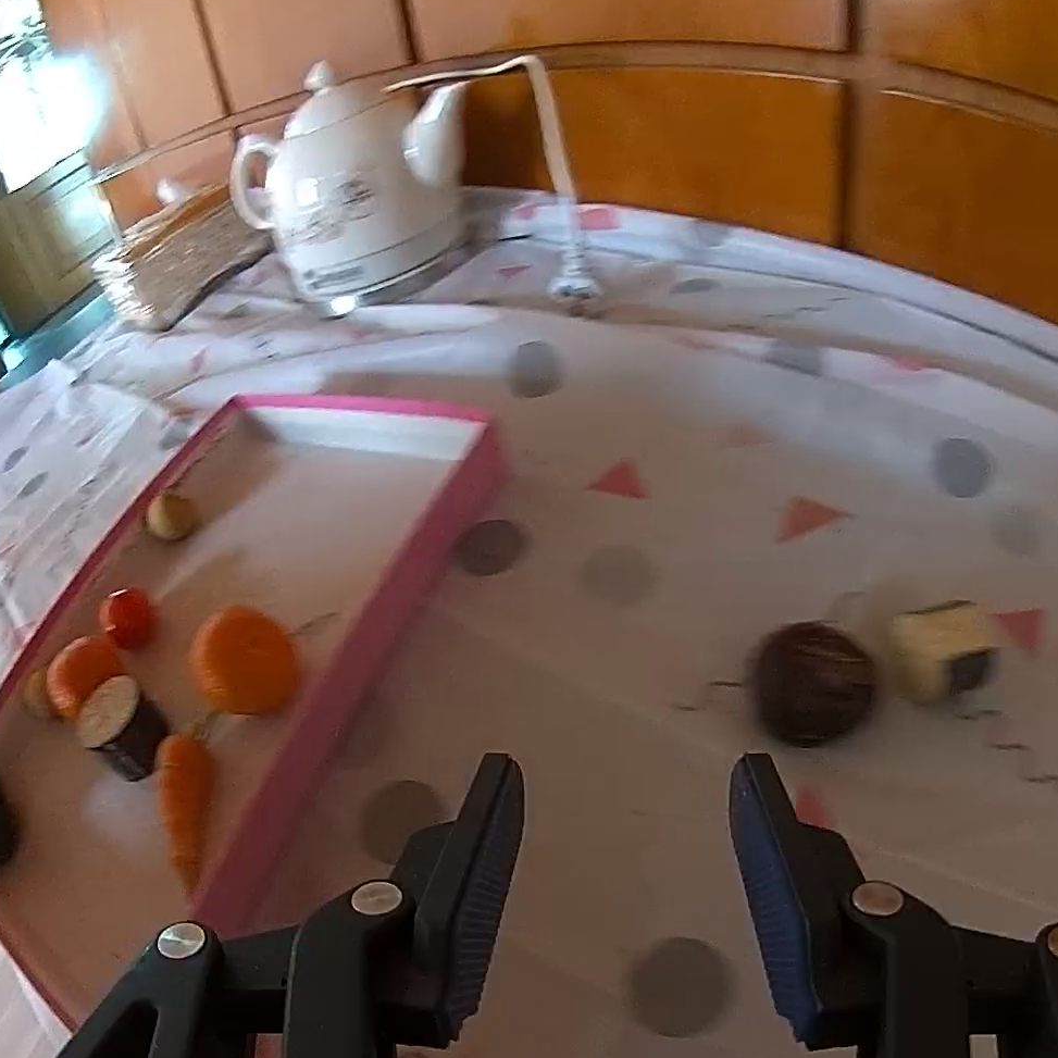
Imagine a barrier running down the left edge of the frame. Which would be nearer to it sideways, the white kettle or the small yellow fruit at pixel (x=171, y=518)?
the small yellow fruit
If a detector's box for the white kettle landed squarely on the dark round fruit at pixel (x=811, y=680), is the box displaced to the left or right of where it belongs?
right
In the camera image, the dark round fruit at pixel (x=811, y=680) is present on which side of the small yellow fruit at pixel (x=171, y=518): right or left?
right
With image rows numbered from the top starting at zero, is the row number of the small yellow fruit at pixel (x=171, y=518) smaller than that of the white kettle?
no
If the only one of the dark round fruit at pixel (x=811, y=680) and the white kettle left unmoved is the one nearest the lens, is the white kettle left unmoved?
no
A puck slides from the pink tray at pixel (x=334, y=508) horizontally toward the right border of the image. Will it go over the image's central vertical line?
yes
